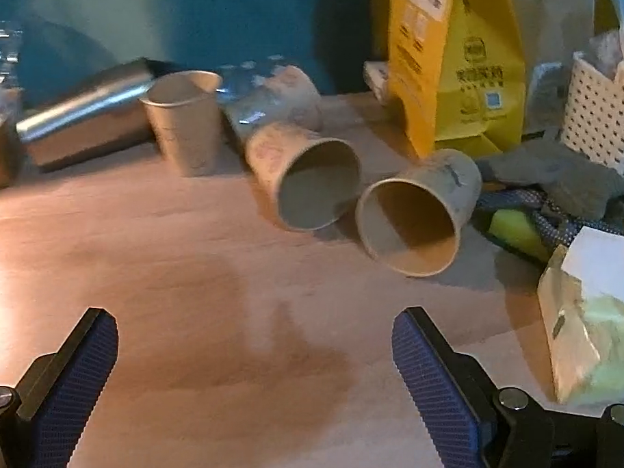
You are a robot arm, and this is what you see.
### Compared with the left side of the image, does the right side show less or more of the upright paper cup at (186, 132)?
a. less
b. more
a.

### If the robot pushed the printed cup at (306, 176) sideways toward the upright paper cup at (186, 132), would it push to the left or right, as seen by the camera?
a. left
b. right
a.

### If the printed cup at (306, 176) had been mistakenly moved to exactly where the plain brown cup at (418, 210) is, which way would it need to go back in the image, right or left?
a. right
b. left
b.

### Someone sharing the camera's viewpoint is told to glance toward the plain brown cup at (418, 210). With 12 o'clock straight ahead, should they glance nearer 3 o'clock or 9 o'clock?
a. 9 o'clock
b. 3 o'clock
b.

